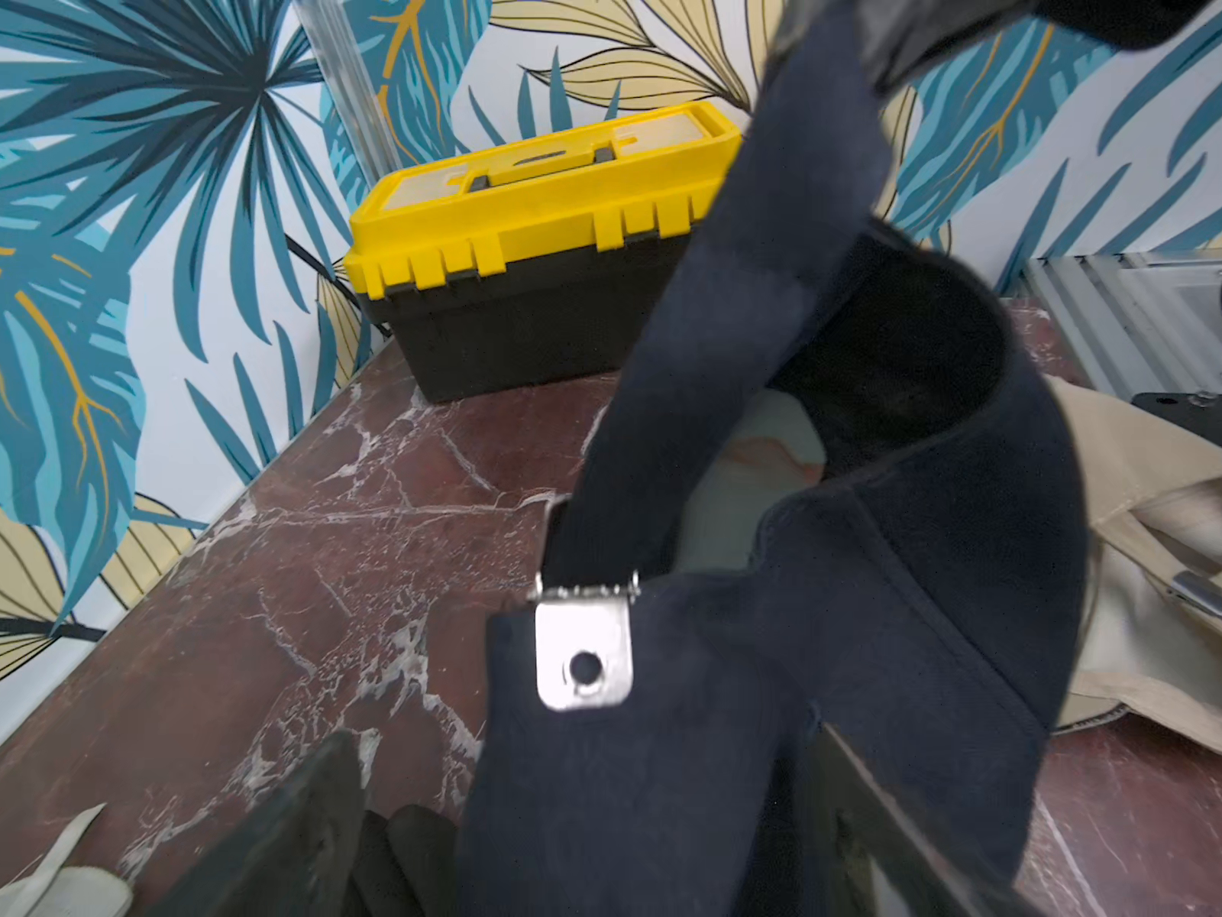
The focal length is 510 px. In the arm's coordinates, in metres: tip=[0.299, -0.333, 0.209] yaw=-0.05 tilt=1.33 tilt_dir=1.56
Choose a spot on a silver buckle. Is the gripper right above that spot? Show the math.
Silver buckle: at (585, 651)
Where the gripper would land: (584, 747)
Offset right in the image: about 0.005 m
Offset up in the image: about 0.004 m
Image right, in the arm's axes = (cos(yaw), sin(yaw)) = (cos(-0.05), sin(-0.05)) = (0.999, -0.050)
Image up, in the arm's axes = (-sin(yaw), cos(yaw)) = (0.050, 0.999)
Move = offset right * image right + offset up * image up = 0.005 * (0.999, -0.050) + 0.004 * (0.050, 0.999) = (0.005, 0.004) m
New position = tip + move = (0.299, -0.333) + (0.005, 0.004) = (0.304, -0.329) m
Distance to move = sqrt(0.005^2 + 0.004^2) = 0.006 m
Lined up (within 0.02 m)? 0.006 < 0.02, so yes
